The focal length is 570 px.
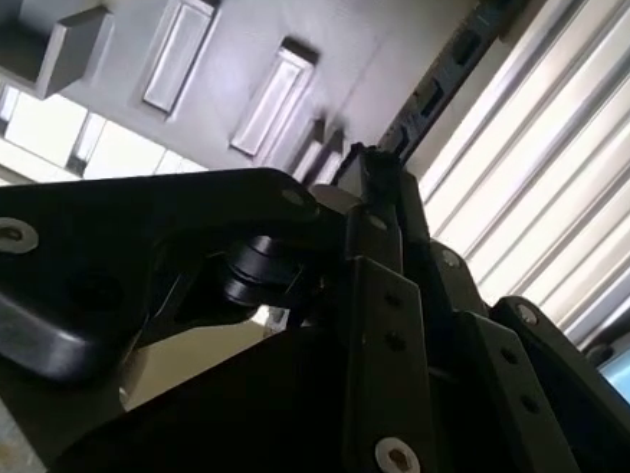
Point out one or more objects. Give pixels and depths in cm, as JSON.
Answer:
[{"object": "ram", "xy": [455, 48], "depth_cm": 15.5}]

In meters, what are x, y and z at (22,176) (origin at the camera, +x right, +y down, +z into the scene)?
(-0.153, -0.032, 0.308)

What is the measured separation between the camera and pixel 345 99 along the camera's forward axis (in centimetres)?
25.7

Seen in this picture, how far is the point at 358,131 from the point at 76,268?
0.202 meters

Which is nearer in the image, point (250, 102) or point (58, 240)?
point (58, 240)

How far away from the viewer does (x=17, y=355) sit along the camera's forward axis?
0.229 ft

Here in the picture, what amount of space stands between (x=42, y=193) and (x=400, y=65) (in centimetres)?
19.5

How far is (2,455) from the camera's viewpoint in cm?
6.7

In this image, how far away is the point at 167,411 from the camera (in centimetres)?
6.9

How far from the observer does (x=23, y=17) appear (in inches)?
9.76

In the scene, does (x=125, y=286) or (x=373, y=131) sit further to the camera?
(x=373, y=131)

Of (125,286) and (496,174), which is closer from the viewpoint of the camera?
(125,286)

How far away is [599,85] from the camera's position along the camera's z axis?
0.255m

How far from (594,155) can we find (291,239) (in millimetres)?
225

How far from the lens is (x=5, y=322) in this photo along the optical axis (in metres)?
0.068

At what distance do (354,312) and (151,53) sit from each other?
19.8 centimetres

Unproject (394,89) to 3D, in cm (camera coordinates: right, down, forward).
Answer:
(3.6, -6.6, 25.3)

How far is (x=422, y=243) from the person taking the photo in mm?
123
